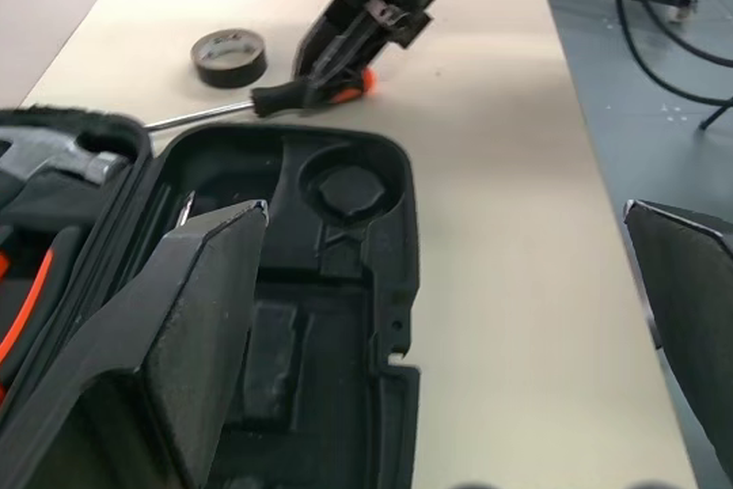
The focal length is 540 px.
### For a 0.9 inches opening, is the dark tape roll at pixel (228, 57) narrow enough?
No

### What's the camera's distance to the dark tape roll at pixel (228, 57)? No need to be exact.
It's roughly 15 inches from the lens.

